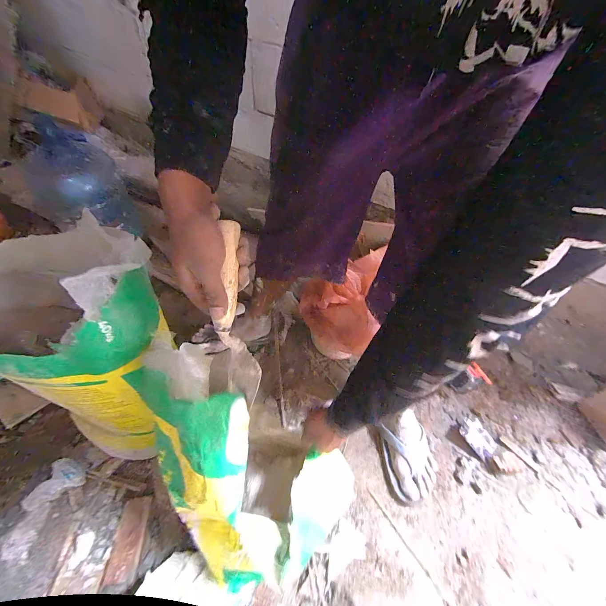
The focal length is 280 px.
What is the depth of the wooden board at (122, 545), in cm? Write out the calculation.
Edge pixels: (142, 496), (114, 593)
True size ≈ 20.0 cm
Size in the image = √((142 - 114)² + (593 - 496)²) = 101 px
Distance from the camera = focal length × true size / size in the image = 280 × 20.0 / 101 = 55.4 cm
